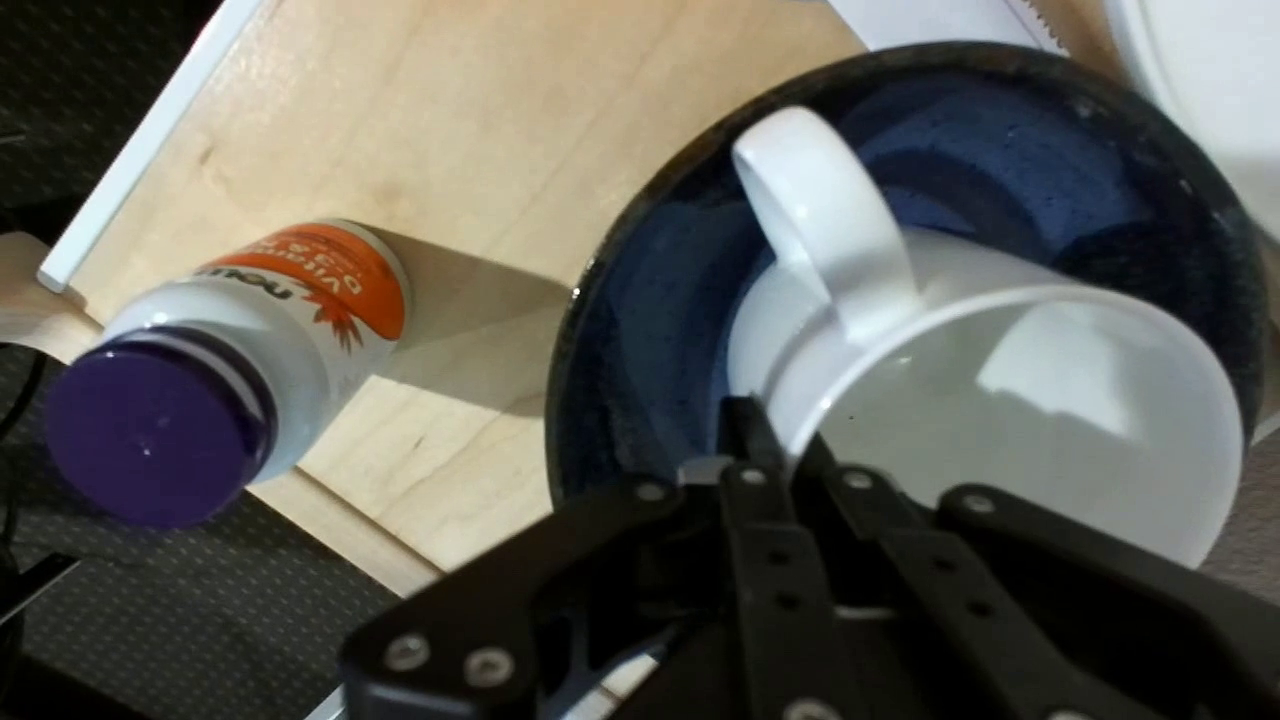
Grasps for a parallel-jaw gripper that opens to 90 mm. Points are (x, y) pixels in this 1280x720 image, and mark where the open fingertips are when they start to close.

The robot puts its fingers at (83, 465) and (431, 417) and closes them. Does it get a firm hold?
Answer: Yes

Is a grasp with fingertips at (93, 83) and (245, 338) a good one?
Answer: No

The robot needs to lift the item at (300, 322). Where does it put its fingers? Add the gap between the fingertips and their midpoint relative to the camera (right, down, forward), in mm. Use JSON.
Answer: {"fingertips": [[101, 258], [343, 475]], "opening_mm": 70, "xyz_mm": [-95, 2, 171]}

